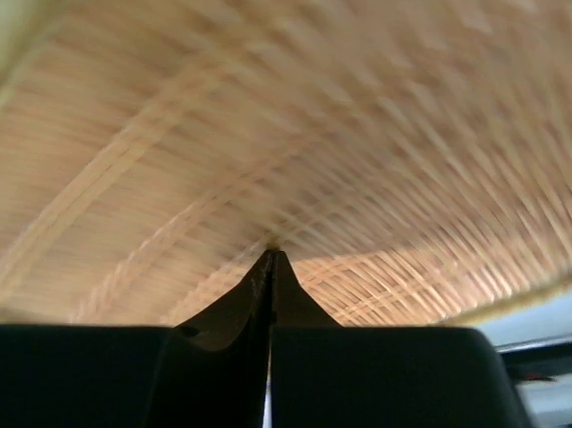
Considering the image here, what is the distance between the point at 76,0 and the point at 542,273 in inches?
7.34

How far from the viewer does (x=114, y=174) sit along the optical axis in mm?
113

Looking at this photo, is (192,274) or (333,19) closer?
(333,19)

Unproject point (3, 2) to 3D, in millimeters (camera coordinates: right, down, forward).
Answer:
(-54, -41, 74)

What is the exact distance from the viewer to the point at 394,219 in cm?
13.9

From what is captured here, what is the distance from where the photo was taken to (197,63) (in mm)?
90

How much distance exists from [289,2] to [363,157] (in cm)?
5.1

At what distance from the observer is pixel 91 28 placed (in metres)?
0.081

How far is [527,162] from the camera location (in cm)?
12.3

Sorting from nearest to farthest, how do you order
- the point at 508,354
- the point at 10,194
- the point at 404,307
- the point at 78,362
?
the point at 78,362 < the point at 10,194 < the point at 404,307 < the point at 508,354

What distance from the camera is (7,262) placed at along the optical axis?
0.414 ft

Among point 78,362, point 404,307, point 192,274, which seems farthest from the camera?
point 404,307

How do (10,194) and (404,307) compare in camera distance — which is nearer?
(10,194)

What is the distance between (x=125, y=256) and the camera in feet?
0.446

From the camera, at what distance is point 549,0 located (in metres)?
0.085

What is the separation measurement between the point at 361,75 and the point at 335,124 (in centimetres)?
1.5

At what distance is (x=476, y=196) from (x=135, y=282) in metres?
0.125

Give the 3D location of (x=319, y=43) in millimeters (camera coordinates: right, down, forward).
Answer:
(8, -39, 89)

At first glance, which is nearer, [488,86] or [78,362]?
[78,362]

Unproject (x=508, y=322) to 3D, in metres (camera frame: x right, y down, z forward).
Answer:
(0.138, 0.067, 0.241)

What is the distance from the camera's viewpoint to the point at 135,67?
0.292ft

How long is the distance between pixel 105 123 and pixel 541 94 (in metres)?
0.115

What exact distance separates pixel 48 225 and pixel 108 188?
2.4 centimetres
